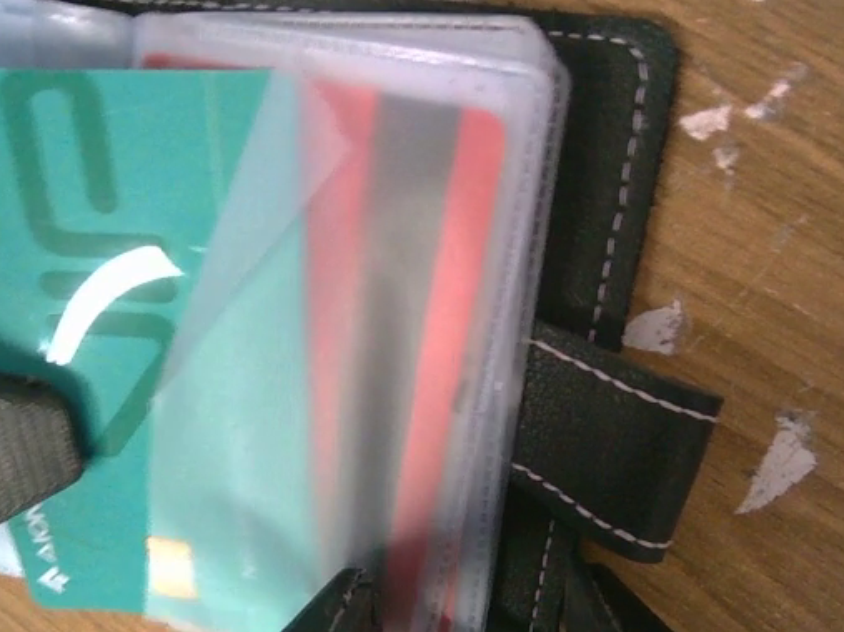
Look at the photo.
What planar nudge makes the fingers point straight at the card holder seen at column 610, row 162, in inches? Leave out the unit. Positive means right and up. [0.6, 2.4]
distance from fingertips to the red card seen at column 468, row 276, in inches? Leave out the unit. 1.9
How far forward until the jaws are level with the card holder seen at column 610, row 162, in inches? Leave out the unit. 0.4
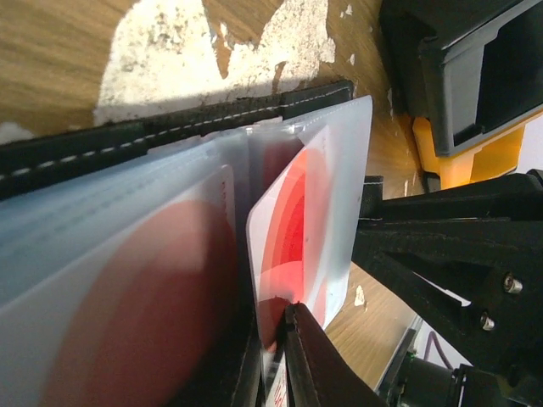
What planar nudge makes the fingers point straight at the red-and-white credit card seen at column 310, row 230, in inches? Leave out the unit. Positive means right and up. [0.4, 0.9]
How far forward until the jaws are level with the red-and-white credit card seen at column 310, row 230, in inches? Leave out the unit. 0.6
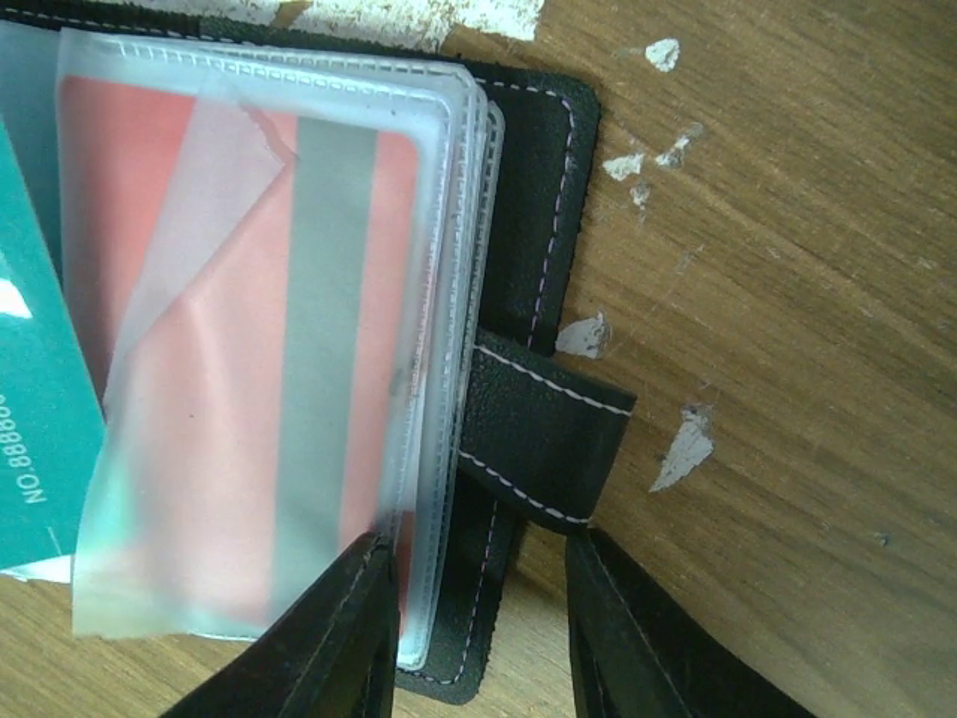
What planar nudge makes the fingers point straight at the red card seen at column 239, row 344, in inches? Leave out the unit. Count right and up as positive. [-1.4, 1.4]
